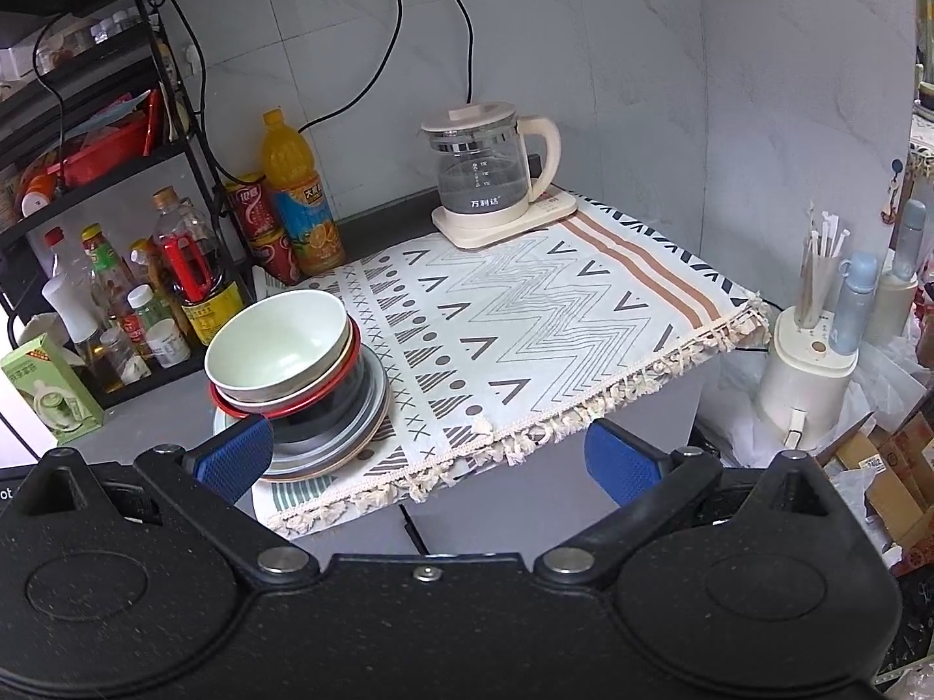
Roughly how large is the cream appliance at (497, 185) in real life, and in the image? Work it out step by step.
Real size: about 21.6 cm
Endpoints: (478, 104), (510, 236)
Size in the image = sqrt((510 - 478)^2 + (236 - 104)^2) = 136 px
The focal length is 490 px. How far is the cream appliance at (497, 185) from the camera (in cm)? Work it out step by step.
Depth = focal length * real size / size in the image = 490 * 21.6 / 136 = 77.8 cm
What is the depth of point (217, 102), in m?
0.688
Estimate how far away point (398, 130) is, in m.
0.827
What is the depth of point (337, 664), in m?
0.039
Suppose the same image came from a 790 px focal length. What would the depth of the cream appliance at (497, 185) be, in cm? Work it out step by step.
Depth = focal length * real size / size in the image = 790 * 21.6 / 136 = 125.5 cm
